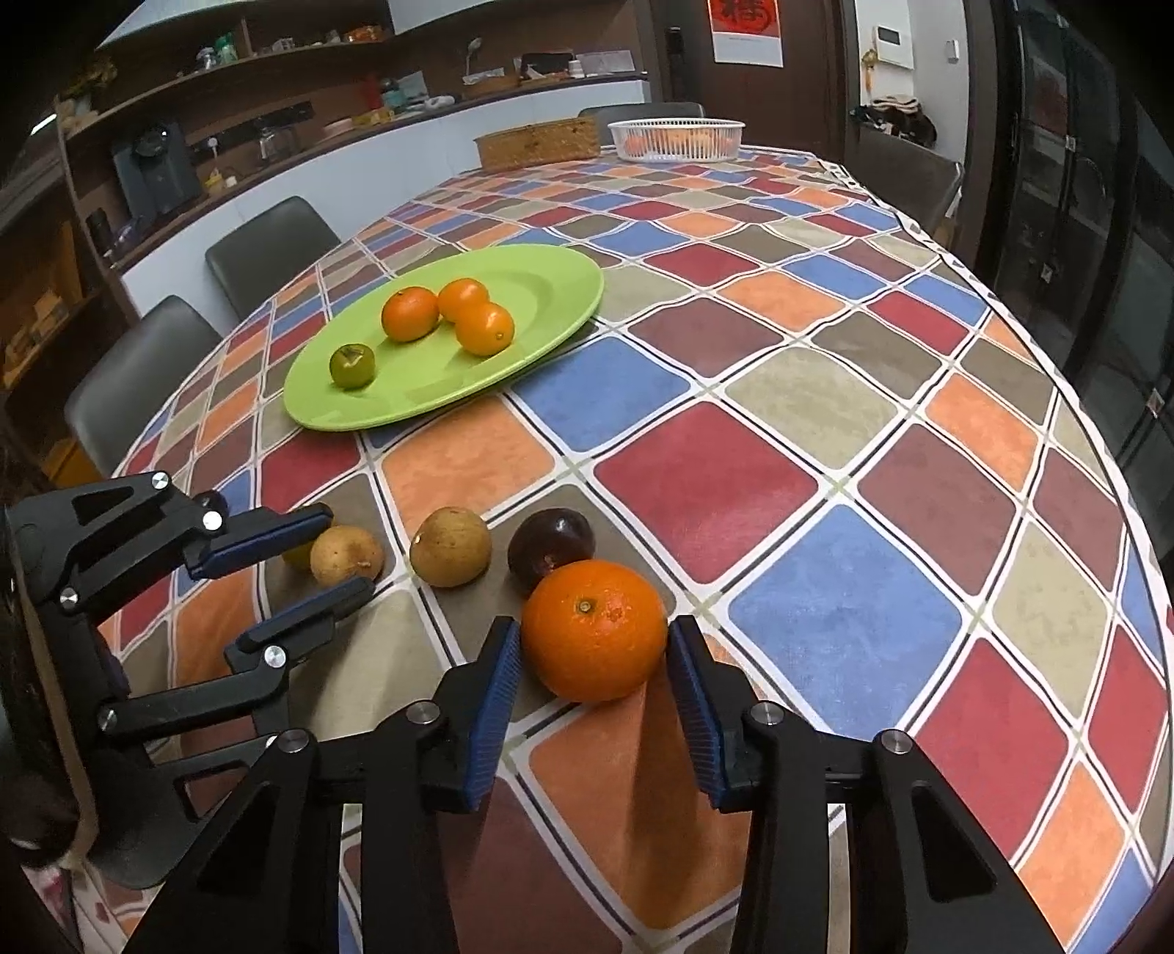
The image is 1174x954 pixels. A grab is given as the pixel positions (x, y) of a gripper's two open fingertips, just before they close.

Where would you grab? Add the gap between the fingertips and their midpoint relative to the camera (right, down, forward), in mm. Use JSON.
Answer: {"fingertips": [[402, 605], [519, 522]], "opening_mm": 51, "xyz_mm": [-46, 20, 152]}

